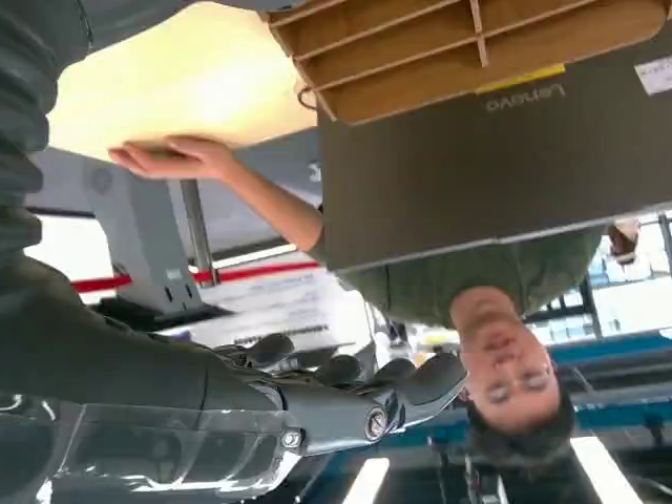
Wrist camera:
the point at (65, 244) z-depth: 358.2 centimetres
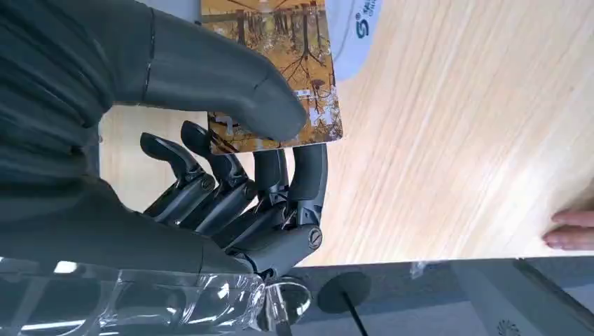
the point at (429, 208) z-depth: 28.5 centimetres
